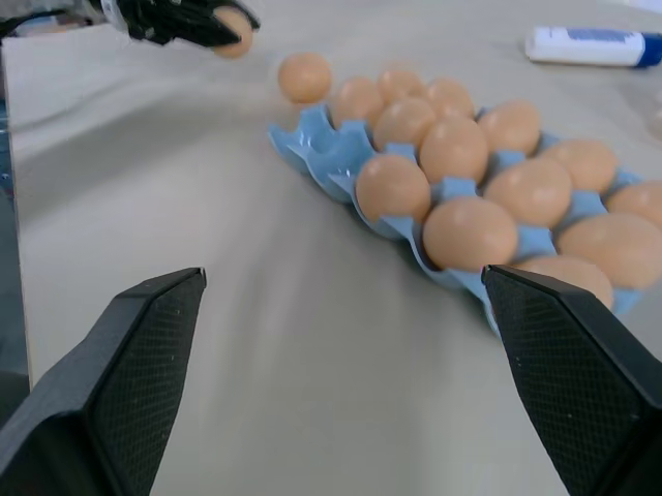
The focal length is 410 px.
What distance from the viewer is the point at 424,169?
254mm

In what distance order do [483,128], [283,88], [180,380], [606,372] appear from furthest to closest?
[283,88], [483,128], [180,380], [606,372]

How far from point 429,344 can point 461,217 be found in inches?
2.60

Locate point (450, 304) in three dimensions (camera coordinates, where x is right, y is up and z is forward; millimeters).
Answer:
(69, -32, 224)

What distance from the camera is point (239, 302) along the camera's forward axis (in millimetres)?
228

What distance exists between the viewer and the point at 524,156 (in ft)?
0.845

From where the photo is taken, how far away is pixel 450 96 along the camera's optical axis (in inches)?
11.76

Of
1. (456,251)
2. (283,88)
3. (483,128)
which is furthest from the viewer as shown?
(283,88)

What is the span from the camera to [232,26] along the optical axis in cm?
35.2

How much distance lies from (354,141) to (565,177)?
0.434 ft

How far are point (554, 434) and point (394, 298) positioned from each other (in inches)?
6.11

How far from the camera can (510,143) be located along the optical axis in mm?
266

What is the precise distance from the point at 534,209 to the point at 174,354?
202 millimetres

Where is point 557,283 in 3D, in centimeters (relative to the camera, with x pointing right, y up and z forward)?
(4.7, -0.7, 8.2)

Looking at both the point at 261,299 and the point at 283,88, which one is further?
the point at 283,88

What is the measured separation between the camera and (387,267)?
0.245 metres

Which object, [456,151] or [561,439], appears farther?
[456,151]

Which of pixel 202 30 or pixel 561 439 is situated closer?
pixel 561 439

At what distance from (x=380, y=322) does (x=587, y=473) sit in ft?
0.498

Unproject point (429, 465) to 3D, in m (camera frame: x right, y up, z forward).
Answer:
(0.042, -0.087, 0.159)

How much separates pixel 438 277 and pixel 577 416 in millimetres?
151

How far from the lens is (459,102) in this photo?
29.7cm

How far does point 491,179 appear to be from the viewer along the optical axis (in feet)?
0.817
